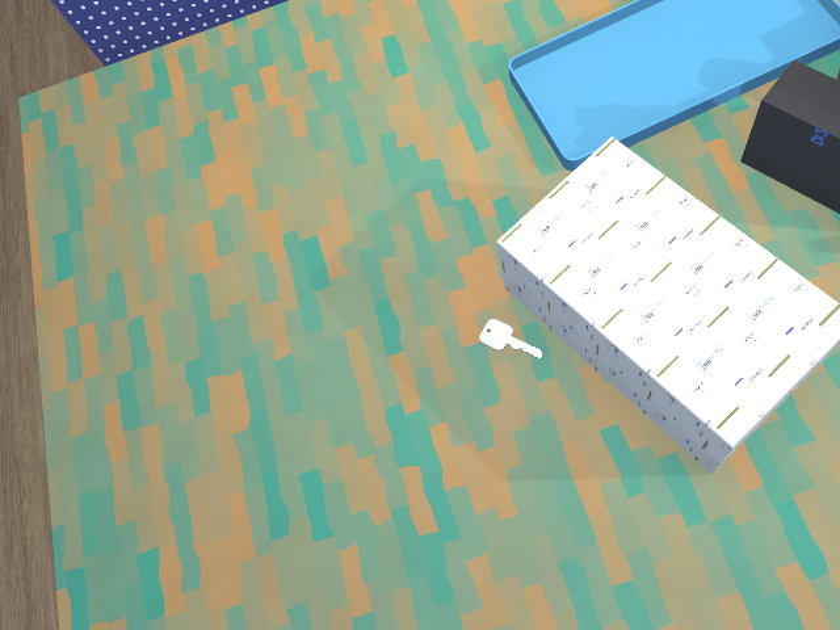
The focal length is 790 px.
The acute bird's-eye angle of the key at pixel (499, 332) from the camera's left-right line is 31°.
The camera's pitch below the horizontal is 65°.
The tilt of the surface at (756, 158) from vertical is 0°.
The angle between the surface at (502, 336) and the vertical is 88°.
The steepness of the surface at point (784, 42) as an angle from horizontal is 0°.
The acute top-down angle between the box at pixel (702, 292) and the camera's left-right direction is 48°.
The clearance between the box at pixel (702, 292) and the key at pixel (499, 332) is 1.9 cm.
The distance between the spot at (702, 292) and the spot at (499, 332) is 17.2 cm.
